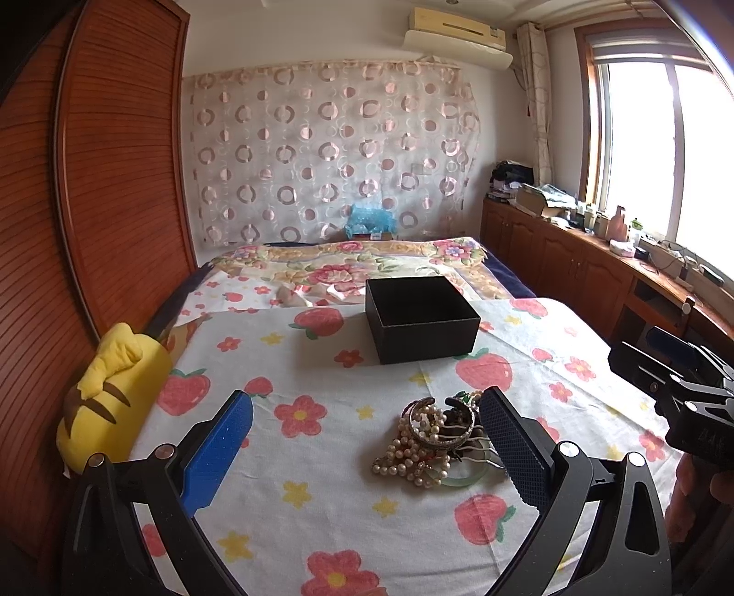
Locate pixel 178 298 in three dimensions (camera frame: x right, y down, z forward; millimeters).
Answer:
(-705, -50, 890)

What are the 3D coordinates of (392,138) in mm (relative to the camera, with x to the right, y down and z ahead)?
(195, -1298, 1827)

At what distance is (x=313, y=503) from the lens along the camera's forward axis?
19.0 centimetres

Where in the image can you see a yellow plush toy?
(110, 394)

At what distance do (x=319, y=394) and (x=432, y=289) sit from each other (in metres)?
0.241

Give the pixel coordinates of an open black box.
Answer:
(420,318)

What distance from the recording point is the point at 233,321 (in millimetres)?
421

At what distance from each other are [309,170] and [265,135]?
44.6 cm

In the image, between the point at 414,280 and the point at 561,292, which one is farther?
the point at 561,292

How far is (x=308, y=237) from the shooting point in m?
2.145

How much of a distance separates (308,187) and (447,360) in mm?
1952

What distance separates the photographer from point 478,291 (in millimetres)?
1107

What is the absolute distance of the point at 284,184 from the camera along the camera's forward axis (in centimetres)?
189.8

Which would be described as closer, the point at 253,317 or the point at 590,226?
the point at 253,317

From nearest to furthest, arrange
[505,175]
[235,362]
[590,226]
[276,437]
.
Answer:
[276,437] → [235,362] → [590,226] → [505,175]

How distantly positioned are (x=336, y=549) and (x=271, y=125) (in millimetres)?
2242

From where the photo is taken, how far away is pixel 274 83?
1.469 meters

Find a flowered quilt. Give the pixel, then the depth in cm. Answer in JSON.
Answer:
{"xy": [349, 268], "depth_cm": 129.4}

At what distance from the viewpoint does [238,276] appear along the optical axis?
1.115 m

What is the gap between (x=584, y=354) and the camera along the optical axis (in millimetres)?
344
